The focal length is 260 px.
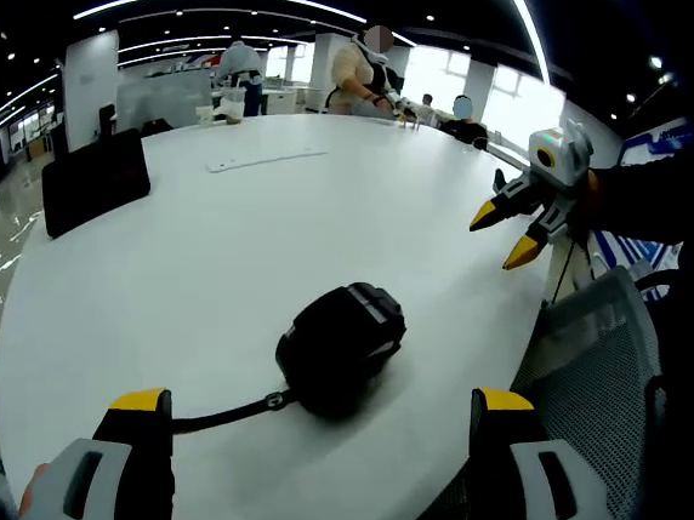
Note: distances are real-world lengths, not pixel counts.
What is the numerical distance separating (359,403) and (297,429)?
52 millimetres

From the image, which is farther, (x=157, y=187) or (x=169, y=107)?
(x=169, y=107)

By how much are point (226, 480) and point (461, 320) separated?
272 mm

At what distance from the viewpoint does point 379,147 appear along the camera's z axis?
2.568 ft

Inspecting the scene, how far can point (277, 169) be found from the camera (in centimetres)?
49.2

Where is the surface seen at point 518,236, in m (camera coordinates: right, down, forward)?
(0.394, -0.057, 0.492)

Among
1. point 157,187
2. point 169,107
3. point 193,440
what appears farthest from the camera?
point 169,107

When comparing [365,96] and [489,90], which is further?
[489,90]

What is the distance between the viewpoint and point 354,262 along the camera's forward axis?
0.306 m

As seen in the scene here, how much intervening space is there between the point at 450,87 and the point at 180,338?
236.18 inches

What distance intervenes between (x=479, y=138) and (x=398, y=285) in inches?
67.26

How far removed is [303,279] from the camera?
268 mm

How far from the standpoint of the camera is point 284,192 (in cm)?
41.5

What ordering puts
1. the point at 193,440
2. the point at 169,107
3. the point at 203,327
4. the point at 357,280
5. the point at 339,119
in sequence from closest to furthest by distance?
the point at 193,440, the point at 203,327, the point at 357,280, the point at 169,107, the point at 339,119

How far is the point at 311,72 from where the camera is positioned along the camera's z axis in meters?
4.993

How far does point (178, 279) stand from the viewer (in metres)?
0.230

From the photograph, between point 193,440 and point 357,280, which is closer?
point 193,440

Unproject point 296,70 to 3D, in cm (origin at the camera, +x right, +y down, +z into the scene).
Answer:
(-112.4, -465.4, 494.2)

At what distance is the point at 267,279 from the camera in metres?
0.257

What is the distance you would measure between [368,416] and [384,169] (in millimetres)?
559

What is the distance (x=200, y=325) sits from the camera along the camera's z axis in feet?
0.647

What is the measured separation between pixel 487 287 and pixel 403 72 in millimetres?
6318

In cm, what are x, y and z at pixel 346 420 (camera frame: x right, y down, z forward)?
(0.1, 11.8, 16.3)
